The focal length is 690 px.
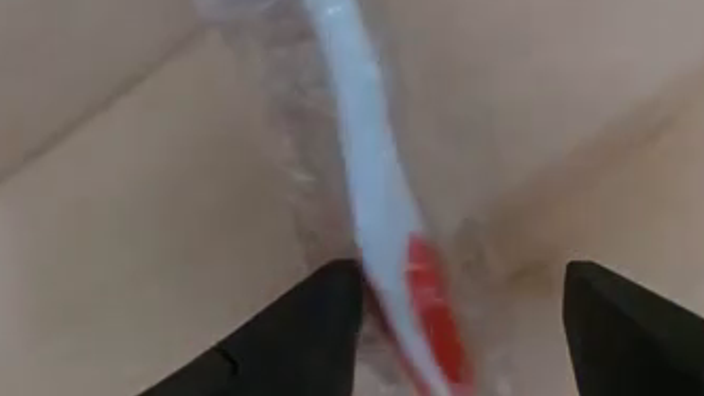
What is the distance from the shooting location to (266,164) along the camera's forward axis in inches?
4.20

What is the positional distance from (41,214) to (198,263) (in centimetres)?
2.4

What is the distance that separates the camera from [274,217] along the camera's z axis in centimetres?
10.9

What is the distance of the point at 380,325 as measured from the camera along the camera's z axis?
115 mm

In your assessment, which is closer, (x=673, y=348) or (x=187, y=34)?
(x=673, y=348)

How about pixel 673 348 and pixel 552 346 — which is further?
pixel 552 346

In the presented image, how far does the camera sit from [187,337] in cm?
11.4

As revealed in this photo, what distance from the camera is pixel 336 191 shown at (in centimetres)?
10.8

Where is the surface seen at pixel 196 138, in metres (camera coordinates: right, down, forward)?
(-0.023, -0.009, 0.105)

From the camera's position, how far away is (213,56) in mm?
102

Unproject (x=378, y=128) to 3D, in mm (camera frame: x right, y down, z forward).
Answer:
(4, -11, 106)

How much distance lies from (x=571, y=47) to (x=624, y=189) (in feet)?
0.08

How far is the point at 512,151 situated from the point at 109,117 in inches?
2.42

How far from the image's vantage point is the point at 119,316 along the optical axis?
11.2cm

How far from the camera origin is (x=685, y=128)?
109 mm

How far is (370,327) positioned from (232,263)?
0.03m
